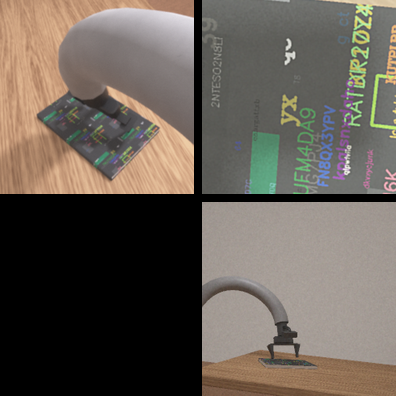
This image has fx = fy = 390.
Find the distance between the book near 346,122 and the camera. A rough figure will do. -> 0.11 meters.
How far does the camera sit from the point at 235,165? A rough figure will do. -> The depth is 0.12 meters.
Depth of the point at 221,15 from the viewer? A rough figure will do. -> Looks like 0.12 meters.
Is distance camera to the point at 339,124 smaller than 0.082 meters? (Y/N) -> N.
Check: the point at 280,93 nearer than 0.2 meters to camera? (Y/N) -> Y.
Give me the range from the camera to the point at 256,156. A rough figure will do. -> Its depth is about 0.12 meters.
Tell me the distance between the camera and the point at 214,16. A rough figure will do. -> About 0.12 meters.
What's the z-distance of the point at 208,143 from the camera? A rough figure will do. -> Close to 0.13 meters.
